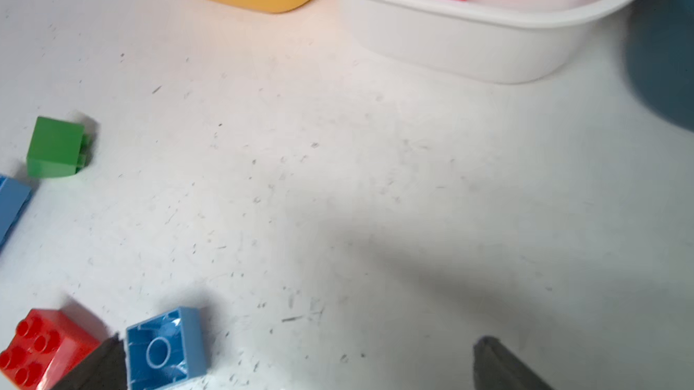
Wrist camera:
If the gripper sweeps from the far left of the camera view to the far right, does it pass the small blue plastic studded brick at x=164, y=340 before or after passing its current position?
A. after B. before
B.
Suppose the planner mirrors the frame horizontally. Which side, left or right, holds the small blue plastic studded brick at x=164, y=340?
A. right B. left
A.
